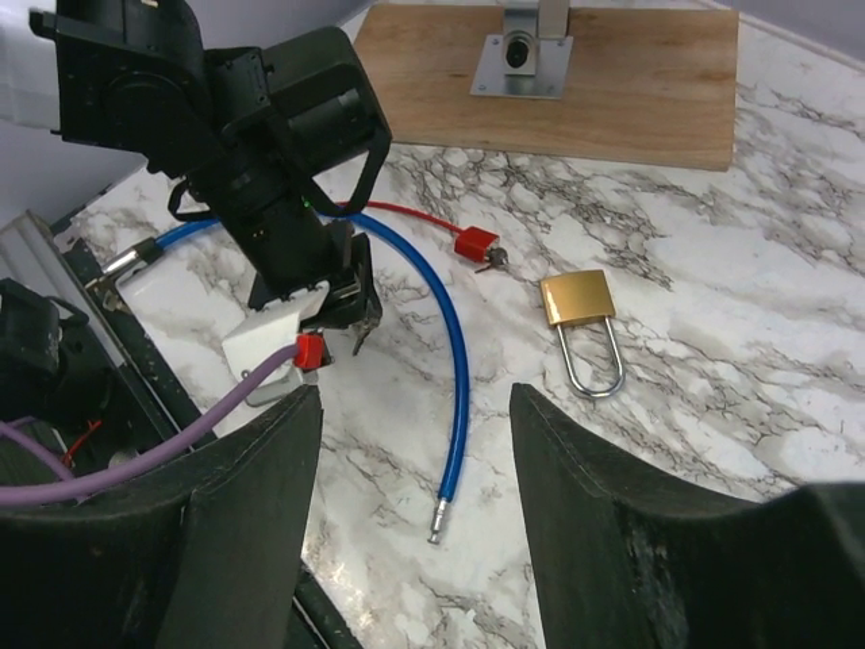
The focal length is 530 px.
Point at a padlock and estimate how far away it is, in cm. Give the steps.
Pixel: (577, 298)
Opposite edges: (572, 273), (600, 397)
Size in the image = √((600 - 572)² + (397 - 273)²) = 127 px
Actual size ≈ 11.1 cm
Depth = focal length × actual size / size in the image = 530 × 11.1 / 127 = 46.3 cm
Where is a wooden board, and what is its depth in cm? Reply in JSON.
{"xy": [650, 93], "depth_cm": 54.6}
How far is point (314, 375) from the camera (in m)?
0.32
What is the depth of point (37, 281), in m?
0.58
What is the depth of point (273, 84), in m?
0.28
